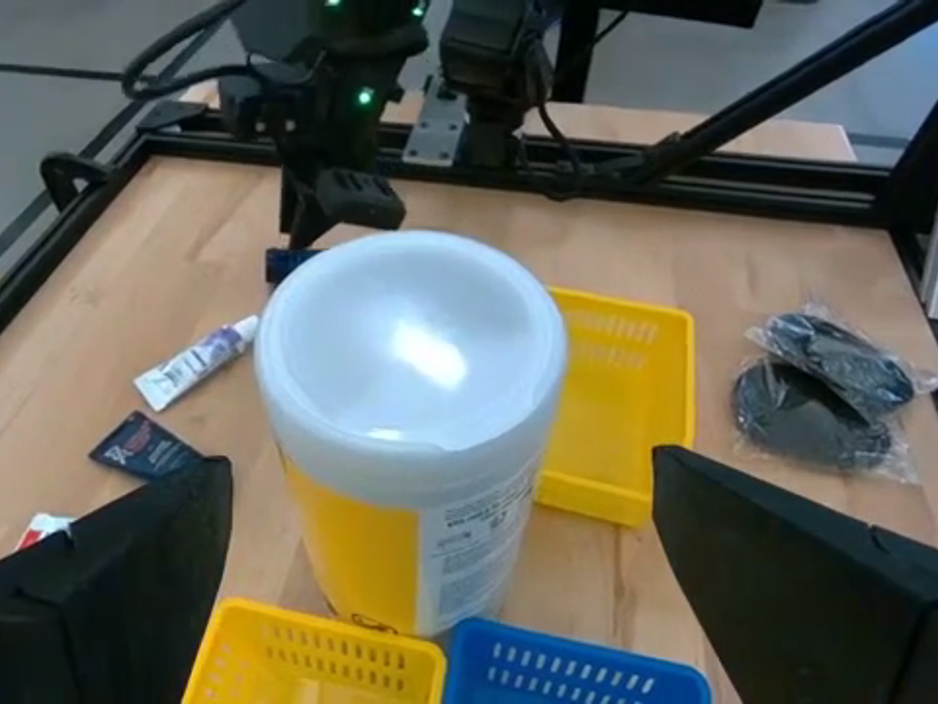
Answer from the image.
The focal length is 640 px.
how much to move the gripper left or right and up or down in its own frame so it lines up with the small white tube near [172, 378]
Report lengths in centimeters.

16.4 cm to the left / 11.7 cm down

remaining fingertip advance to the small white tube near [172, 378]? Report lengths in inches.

approx. 13.2 in

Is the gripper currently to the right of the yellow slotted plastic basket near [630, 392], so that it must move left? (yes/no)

no

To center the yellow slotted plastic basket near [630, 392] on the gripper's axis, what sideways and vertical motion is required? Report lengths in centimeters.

16.9 cm to the right / 12.2 cm down

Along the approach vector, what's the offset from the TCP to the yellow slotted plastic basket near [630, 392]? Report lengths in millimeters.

approx. 324 mm

